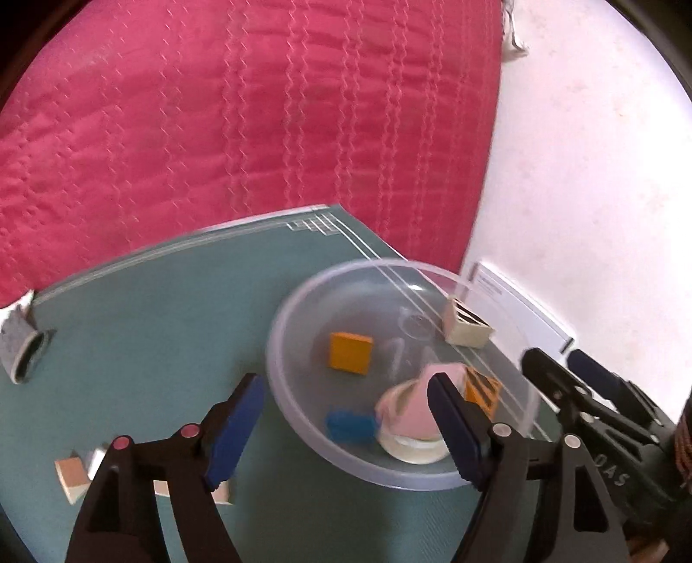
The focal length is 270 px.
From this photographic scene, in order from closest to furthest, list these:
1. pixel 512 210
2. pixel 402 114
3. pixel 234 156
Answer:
pixel 234 156, pixel 402 114, pixel 512 210

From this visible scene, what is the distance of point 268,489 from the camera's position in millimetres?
137

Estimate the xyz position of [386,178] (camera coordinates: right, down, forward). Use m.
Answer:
(0.081, -0.264, 0.510)

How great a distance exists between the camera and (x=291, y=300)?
224 millimetres

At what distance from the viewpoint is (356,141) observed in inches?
16.98

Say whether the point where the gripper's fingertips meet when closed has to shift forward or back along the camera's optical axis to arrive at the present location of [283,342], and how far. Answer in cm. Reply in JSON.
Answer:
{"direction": "forward", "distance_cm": 6.0}

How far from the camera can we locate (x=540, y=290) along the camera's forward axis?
64.0cm

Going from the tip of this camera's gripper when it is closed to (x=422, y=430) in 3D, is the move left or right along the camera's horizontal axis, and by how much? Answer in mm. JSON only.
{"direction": "right", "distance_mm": 48}

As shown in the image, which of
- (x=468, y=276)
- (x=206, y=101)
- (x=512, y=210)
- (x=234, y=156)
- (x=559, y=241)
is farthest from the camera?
(x=468, y=276)

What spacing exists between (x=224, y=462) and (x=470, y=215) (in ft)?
2.720

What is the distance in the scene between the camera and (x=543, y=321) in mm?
631

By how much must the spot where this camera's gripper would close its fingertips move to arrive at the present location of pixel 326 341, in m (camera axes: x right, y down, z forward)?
(-0.019, -0.002, 0.101)

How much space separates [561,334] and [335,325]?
71.5cm

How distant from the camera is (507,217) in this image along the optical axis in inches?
26.20

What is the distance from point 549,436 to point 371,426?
16.7 centimetres

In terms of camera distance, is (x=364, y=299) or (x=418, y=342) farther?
(x=364, y=299)

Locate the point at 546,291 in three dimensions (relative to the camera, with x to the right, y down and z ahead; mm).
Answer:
(582, -39, 622)

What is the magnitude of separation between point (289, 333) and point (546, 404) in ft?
0.812

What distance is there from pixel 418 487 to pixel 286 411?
3.57 inches

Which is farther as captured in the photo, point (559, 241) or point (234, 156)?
point (559, 241)

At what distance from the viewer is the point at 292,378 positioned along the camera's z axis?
0.175 meters

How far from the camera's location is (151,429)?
150mm

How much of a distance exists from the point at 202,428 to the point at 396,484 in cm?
10.8

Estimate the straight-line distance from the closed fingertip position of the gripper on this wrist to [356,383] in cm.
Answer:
8.0

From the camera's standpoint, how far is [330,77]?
0.328 meters

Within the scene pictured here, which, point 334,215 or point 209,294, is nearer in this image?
point 209,294

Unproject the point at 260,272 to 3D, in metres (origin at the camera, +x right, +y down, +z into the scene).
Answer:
(-0.105, -0.039, 0.307)
